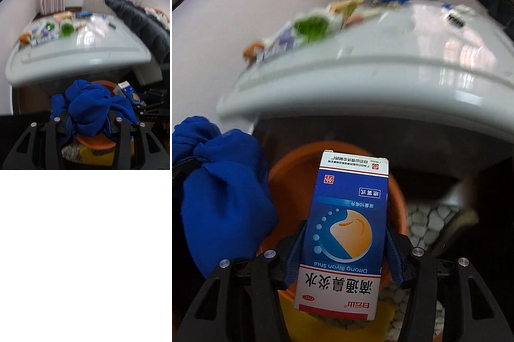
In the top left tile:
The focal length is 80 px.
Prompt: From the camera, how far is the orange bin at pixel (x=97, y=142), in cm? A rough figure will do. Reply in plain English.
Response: Around 22 cm.

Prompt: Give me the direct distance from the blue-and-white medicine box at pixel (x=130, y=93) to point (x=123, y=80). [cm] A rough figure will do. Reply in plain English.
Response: Looks like 44 cm.

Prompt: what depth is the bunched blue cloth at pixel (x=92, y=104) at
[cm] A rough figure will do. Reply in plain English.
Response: 8 cm from the camera.

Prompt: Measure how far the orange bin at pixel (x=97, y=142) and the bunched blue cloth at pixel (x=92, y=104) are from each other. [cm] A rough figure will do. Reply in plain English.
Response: Approximately 23 cm.

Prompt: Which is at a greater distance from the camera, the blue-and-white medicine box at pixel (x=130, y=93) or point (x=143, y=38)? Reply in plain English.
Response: point (x=143, y=38)

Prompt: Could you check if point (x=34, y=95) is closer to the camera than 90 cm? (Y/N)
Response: Y

